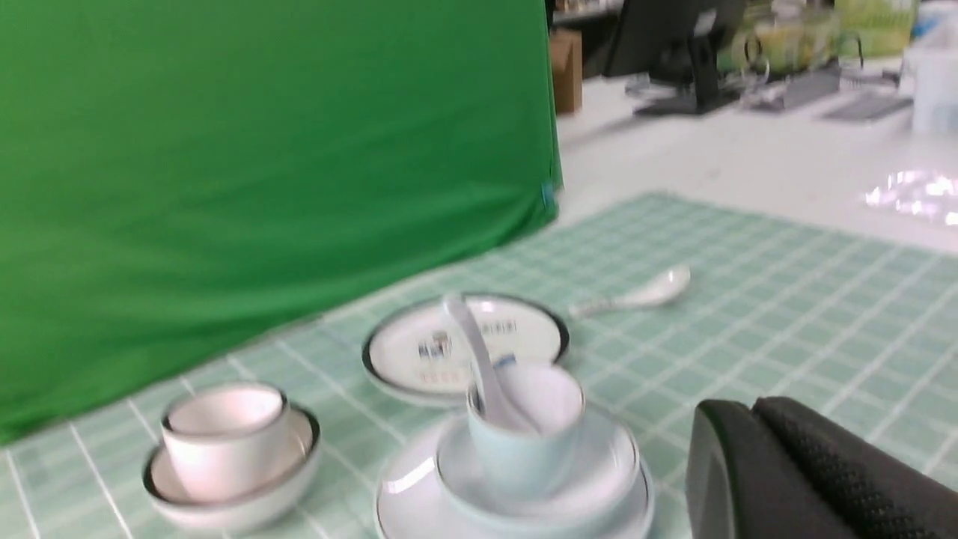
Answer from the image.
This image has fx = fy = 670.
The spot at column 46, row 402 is 0.021 m above the table.
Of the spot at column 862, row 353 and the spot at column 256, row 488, the spot at column 862, row 353 is lower.
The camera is 0.334 m above the table.
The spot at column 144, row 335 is 0.047 m above the table.
